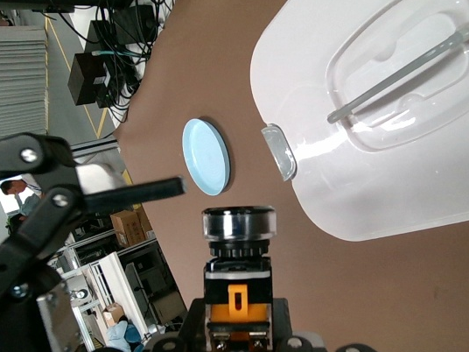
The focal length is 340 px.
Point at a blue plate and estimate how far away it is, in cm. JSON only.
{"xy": [206, 156], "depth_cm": 80.5}
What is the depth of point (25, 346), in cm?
14.2
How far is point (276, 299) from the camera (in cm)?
15.4
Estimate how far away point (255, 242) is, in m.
0.14
